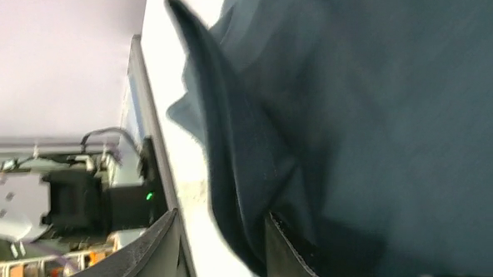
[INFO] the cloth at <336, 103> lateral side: right
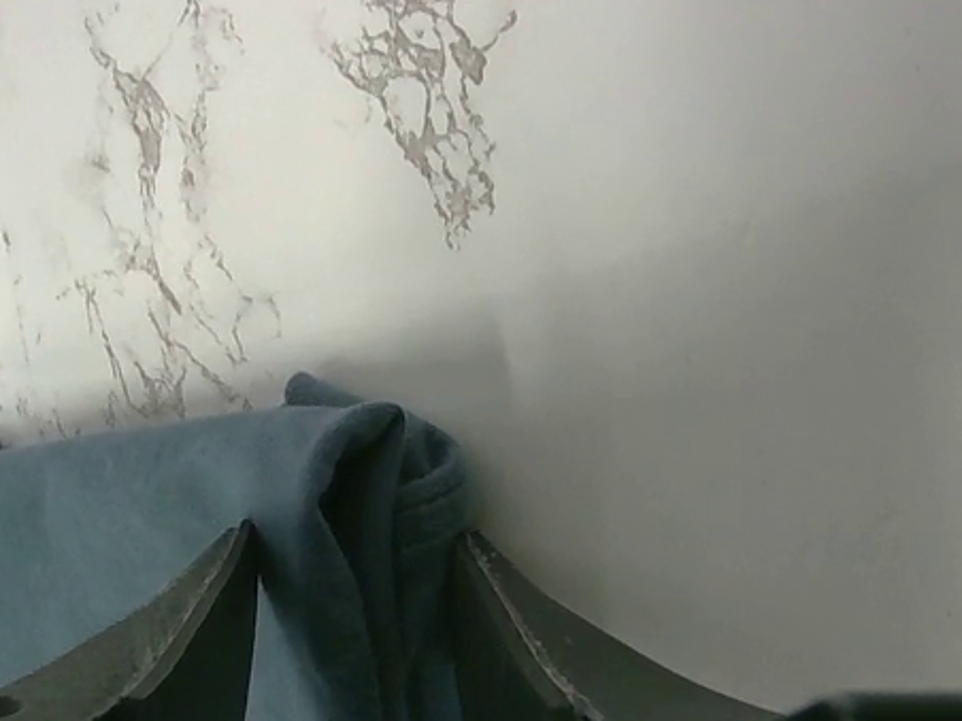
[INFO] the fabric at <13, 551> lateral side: left
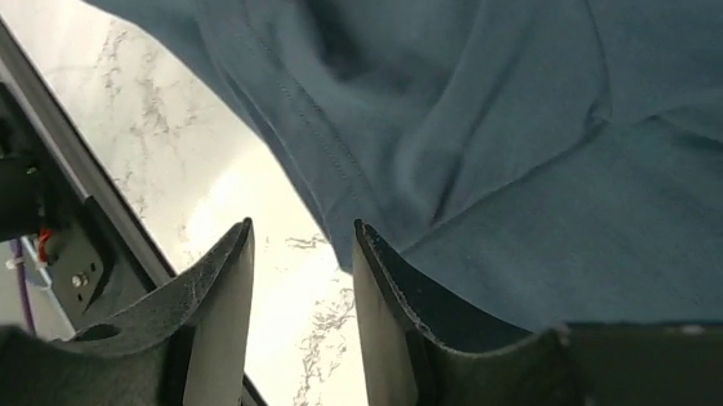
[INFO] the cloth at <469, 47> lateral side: right
